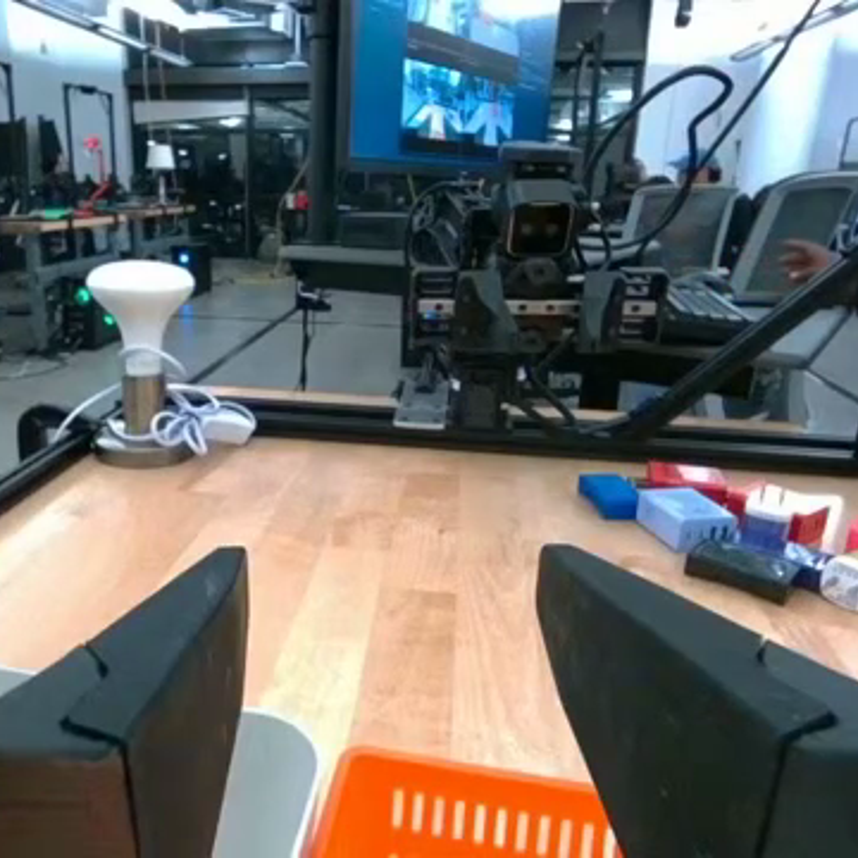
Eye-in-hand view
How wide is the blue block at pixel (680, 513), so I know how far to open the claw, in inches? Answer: 2.6 in.
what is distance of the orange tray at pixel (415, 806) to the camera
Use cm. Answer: 25.6 cm.
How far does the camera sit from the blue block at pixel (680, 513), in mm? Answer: 544 mm.
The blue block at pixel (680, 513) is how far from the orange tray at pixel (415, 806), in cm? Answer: 37.0 cm.
